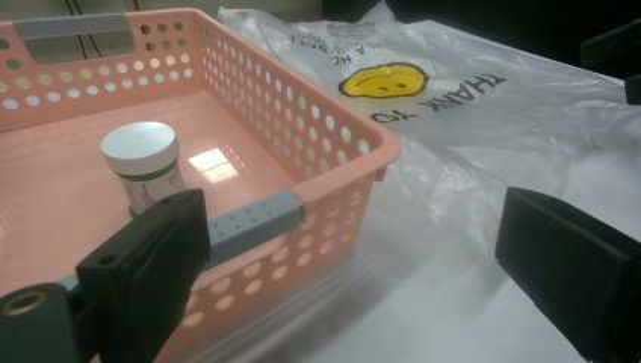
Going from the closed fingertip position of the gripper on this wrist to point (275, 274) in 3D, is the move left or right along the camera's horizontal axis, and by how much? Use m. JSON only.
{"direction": "left", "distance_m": 0.032}

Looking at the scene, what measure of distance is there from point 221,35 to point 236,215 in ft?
0.756

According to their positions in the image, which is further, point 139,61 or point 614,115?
point 614,115

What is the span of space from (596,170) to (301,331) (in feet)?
0.992

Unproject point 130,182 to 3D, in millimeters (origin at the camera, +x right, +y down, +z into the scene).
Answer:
(-110, 0, 189)

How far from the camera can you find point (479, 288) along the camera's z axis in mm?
200

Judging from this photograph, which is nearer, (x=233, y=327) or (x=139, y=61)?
(x=233, y=327)

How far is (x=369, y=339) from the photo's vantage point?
17.3 cm

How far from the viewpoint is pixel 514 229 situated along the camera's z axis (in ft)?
0.273

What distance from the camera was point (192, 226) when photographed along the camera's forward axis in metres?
0.078

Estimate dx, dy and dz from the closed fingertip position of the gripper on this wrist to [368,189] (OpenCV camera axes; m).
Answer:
(0.014, -0.003, 0.054)

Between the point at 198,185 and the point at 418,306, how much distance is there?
176 millimetres

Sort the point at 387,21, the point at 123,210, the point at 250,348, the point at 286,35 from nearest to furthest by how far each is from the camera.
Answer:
the point at 250,348 < the point at 123,210 < the point at 286,35 < the point at 387,21

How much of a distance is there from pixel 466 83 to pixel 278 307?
13.92 inches

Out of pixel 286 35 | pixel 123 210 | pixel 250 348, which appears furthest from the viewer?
pixel 286 35

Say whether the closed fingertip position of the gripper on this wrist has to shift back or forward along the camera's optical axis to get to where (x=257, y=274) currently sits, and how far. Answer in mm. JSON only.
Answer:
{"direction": "forward", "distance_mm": 38}

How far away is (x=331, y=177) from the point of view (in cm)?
13.5

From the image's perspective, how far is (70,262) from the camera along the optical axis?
194mm

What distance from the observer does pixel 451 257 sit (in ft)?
0.707

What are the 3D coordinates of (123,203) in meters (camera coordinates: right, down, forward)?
(-0.140, 0.015, 0.232)

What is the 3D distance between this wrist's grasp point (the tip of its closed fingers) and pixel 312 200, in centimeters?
1.7

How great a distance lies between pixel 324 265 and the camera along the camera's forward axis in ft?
0.619

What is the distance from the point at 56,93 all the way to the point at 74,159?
7.8 cm

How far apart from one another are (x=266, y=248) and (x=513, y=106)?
352 mm

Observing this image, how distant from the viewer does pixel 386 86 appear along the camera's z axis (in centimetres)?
38.7

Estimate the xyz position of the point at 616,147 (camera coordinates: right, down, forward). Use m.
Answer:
(0.295, -0.034, 0.326)

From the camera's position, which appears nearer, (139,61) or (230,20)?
(139,61)
